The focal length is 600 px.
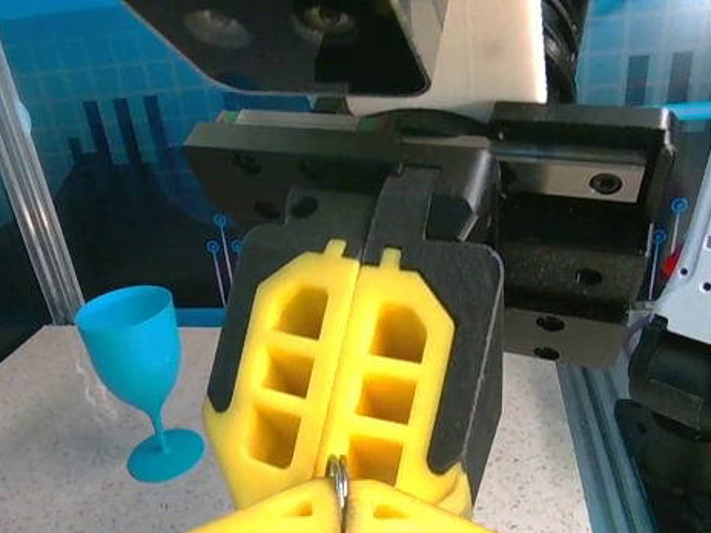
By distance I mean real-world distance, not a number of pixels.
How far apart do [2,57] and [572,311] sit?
33.14 inches

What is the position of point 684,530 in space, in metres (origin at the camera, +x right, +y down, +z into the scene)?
(0.243, 0.195, 0.436)

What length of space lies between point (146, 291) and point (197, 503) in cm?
19.4

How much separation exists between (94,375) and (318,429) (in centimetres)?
69.9

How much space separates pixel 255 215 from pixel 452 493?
0.080m

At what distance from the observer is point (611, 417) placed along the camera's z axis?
570mm

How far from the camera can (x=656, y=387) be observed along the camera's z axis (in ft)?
1.407

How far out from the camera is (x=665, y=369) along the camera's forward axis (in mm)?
424

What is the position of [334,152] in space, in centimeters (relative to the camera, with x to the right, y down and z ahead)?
(-0.5, -2.3, 12.5)

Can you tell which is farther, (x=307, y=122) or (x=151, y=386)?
(x=151, y=386)

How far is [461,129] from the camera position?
0.128 metres

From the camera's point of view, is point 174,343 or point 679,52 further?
point 679,52

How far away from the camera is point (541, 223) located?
0.439 feet

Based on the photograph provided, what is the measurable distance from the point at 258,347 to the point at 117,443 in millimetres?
561

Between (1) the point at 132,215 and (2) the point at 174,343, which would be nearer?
(2) the point at 174,343

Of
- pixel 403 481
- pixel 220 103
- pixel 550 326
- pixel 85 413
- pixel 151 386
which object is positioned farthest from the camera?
pixel 220 103

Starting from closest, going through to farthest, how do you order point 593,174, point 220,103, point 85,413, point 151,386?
point 593,174
point 151,386
point 85,413
point 220,103

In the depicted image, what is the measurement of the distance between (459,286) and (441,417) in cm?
2.3

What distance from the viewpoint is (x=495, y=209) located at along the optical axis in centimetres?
12.5

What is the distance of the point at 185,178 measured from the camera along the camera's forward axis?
0.796 meters

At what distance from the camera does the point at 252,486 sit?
4.15 inches

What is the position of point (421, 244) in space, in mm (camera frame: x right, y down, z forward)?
(12, -4, 110)

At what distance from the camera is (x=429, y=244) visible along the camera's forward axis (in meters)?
0.110
